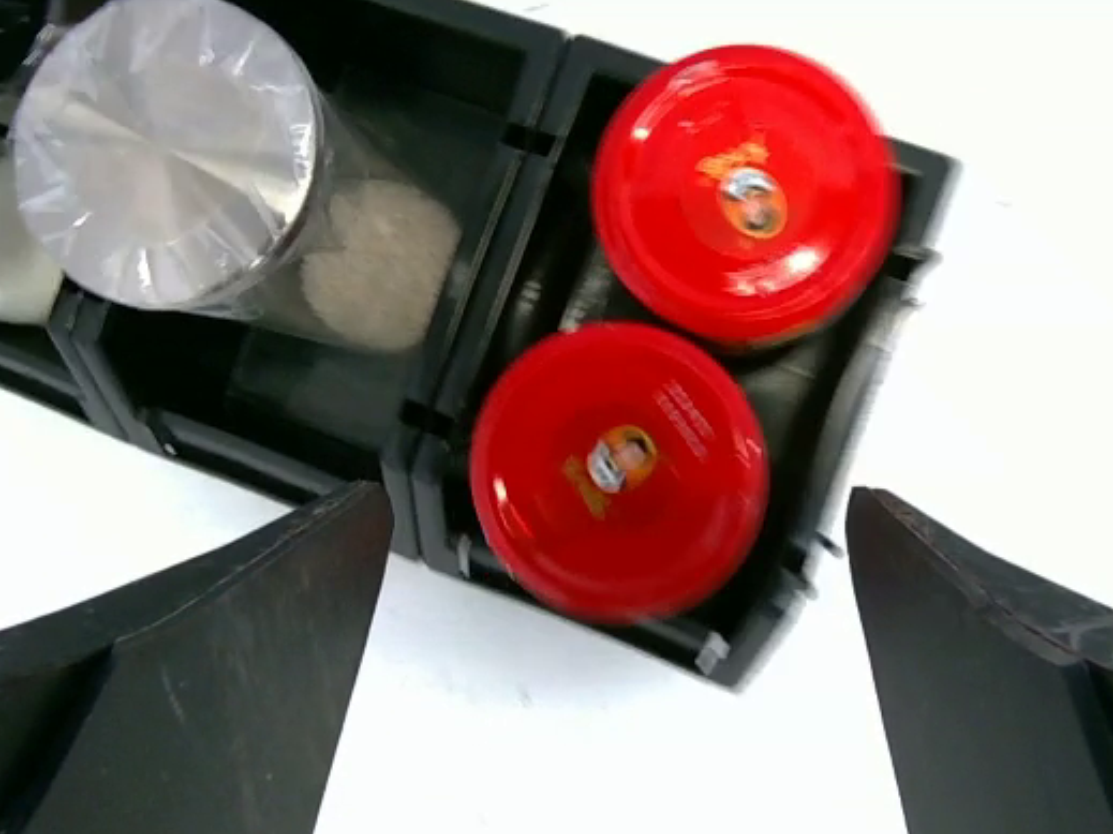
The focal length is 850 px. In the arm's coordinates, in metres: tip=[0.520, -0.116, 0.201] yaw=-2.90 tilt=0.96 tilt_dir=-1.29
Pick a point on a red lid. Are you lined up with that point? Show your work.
Red lid: pixel (620, 470)
Where the gripper would land if lowered straight down: (636, 497)
Error right in the picture ~ -0.004 m
Error up in the picture ~ 0.006 m
Picture right, in the arm's axes = (cos(yaw), sin(yaw)) = (cos(-2.90), sin(-2.90)) = (-0.971, -0.239)
Picture up, in the arm's axes = (-sin(yaw), cos(yaw)) = (0.239, -0.971)
Move = error right * picture right + error up * picture up = -0.004 * (-0.971, -0.239) + 0.006 * (0.239, -0.971) = (0.005, -0.005) m
Goal = tip + move = (0.520, -0.116) + (0.005, -0.005) = (0.525, -0.121) m
Distance to move = sqrt(0.005**2 + (-0.005)**2) = 0.007 m
Lined up (within 0.02 m)? 0.007 < 0.02, so yes
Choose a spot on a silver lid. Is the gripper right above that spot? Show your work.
Silver lid: pixel (168, 127)
Where the gripper would land if lowered straight down: (636, 497)
Error right in the picture ~ -0.094 m
Error up in the picture ~ 0.077 m
Picture right, in the arm's axes = (cos(yaw), sin(yaw)) = (cos(-2.90), sin(-2.90)) = (-0.971, -0.239)
Picture up, in the arm's axes = (-sin(yaw), cos(yaw)) = (0.239, -0.971)
Move = error right * picture right + error up * picture up = -0.094 * (-0.971, -0.239) + 0.077 * (0.239, -0.971) = (0.110, -0.052) m
Goal = tip + move = (0.520, -0.116) + (0.110, -0.052) = (0.630, -0.168) m
Distance to move = sqrt(0.110**2 + (-0.052)**2) = 0.122 m
Lined up (within 0.02 m)? 0.122 >= 0.02, so no
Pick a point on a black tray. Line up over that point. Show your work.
Black tray: pixel (547, 281)
Where the gripper would land if lowered straight down: (636, 497)
Error right in the picture ~ -0.032 m
Error up in the picture ~ 0.065 m
Picture right, in the arm's axes = (cos(yaw), sin(yaw)) = (cos(-2.90), sin(-2.90)) = (-0.971, -0.239)
Picture up, in the arm's axes = (-sin(yaw), cos(yaw)) = (0.239, -0.971)
Move = error right * picture right + error up * picture up = -0.032 * (-0.971, -0.239) + 0.065 * (0.239, -0.971) = (0.047, -0.055) m
Goal = tip + move = (0.520, -0.116) + (0.047, -0.055) = (0.567, -0.171) m
Distance to move = sqrt(0.047**2 + (-0.055)**2) = 0.072 m
Already lined up (within 0.02 m)? 0.072 >= 0.02, so no
